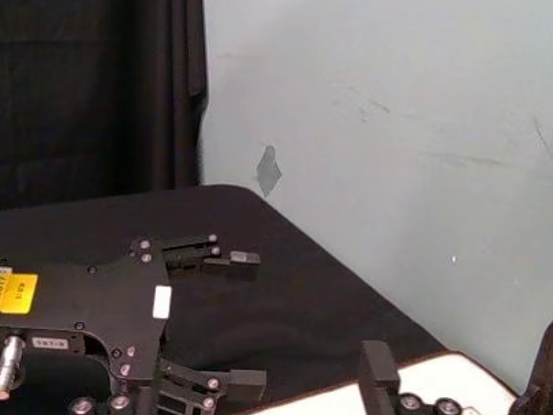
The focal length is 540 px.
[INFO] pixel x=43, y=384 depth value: 42.8 centimetres
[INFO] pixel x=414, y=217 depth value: 48.3 centimetres
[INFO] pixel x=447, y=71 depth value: 43.3 centimetres
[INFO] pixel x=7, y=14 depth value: 87.8 centimetres
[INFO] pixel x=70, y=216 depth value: 64.7 centimetres
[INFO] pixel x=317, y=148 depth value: 62.3 centimetres
